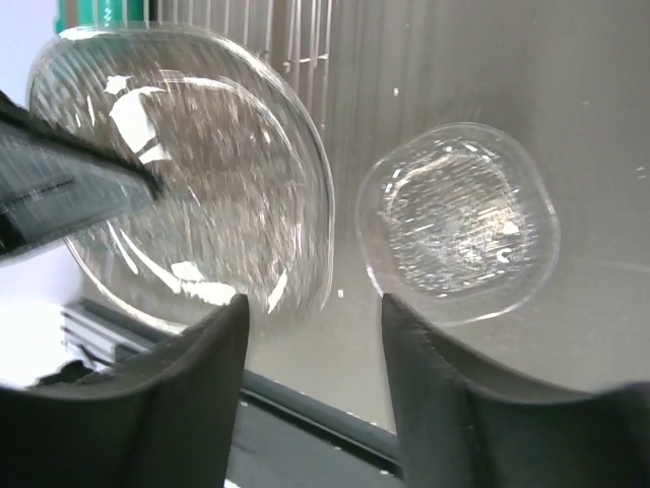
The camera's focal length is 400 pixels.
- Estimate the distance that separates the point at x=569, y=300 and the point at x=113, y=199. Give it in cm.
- 28.8 centimeters
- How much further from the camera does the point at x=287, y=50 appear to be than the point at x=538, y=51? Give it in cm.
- About 12.4 centimeters further away.
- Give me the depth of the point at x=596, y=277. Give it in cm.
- Estimated at 26.1 centimeters.
